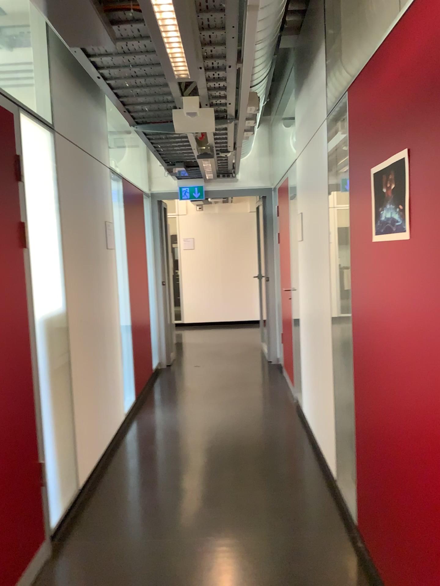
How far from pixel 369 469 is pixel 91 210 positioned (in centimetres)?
241

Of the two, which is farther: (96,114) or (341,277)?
(96,114)

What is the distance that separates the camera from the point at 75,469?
2.88m

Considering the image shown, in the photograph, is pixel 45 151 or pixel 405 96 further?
pixel 45 151

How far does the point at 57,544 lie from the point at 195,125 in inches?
94.0

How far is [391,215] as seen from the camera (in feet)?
5.43

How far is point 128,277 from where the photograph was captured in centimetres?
454

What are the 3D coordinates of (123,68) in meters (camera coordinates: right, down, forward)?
(-0.46, -1.06, 2.33)

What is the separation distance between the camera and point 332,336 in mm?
2781

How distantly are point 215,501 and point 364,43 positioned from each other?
2.57 meters

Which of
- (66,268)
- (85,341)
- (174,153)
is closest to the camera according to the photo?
(66,268)

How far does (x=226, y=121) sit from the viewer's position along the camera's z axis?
3.37 meters

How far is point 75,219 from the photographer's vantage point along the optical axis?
307 centimetres

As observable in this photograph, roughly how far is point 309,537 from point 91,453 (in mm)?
1486

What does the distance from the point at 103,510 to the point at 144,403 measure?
75.5 inches

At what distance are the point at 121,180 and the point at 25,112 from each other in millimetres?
2008

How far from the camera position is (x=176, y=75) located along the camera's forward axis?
2.20 metres

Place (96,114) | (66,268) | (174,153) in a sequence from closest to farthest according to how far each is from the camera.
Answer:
1. (66,268)
2. (96,114)
3. (174,153)

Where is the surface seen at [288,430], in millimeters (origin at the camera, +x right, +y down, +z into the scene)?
(533, 1095, 3855)

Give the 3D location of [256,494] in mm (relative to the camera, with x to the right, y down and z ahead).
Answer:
(210, 1193, 2877)

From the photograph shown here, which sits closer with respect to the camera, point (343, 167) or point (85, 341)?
point (343, 167)

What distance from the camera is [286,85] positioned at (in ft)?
11.2

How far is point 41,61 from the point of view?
2668mm
